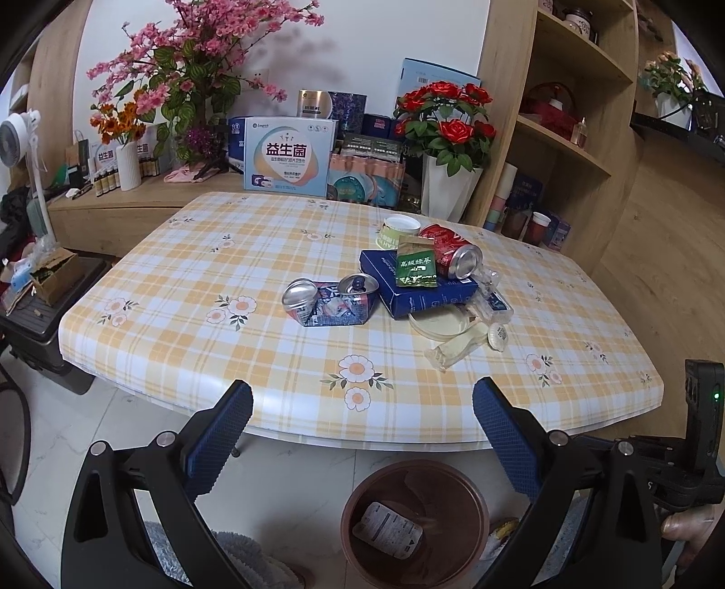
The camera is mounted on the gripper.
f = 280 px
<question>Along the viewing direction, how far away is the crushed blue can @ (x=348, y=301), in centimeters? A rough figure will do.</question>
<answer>The crushed blue can @ (x=348, y=301) sits about 36 cm away.</answer>
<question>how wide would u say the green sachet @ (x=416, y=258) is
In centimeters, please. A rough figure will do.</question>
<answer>Best guess: 5 cm.</answer>
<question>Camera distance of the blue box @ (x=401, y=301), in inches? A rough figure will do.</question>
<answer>That's 14 in.</answer>
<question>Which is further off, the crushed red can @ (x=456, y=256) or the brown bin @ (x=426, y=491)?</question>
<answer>Looks like the brown bin.</answer>
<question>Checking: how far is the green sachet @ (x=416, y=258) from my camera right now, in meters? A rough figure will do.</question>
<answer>0.38 m from the camera.</answer>
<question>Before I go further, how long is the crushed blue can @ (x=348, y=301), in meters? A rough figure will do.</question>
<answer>Roughly 0.13 m at its longest.</answer>
